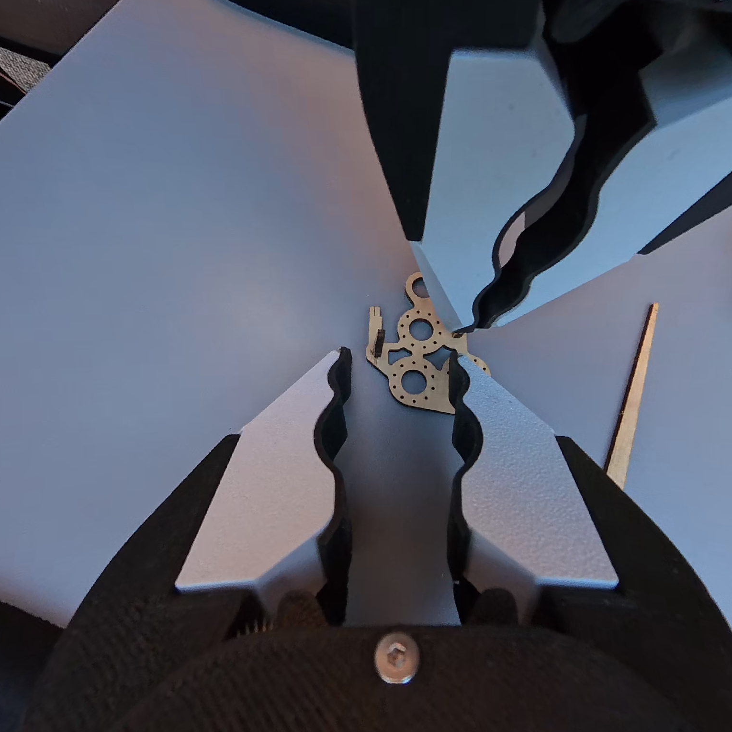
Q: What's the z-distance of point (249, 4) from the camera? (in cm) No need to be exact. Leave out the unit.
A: 23
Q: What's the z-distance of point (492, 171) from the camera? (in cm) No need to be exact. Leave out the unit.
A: 8
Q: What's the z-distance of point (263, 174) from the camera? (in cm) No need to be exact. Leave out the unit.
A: 19
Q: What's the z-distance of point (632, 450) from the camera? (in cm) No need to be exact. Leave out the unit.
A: 15
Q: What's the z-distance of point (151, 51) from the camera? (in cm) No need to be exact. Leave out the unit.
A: 21
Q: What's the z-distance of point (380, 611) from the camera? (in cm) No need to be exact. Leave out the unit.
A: 12
